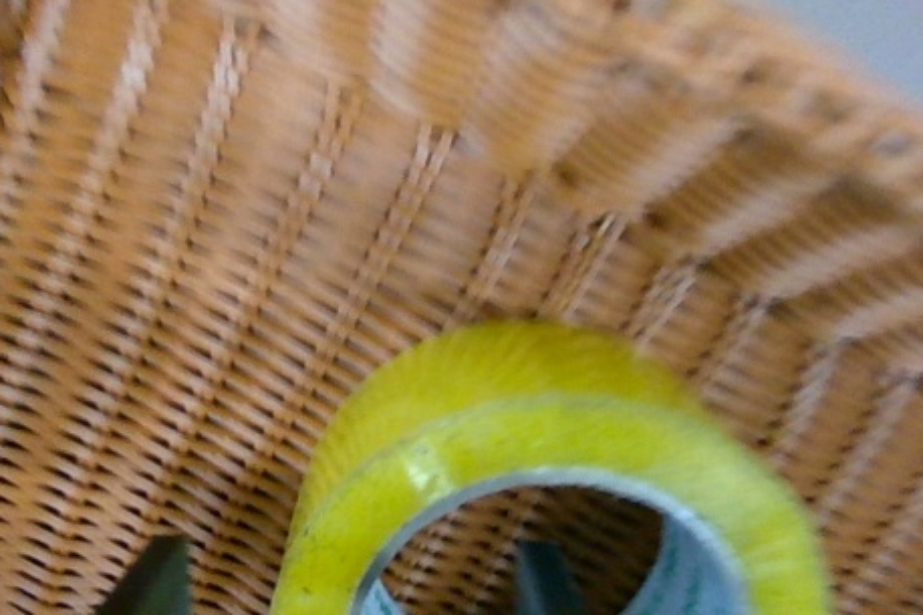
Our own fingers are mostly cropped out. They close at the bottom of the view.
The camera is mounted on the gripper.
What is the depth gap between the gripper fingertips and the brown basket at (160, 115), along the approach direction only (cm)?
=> 2 cm in the pointing direction.
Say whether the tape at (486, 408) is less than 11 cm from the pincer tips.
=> yes
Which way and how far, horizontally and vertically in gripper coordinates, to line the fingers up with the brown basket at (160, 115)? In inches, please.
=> It's 2 in left and 4 in up.
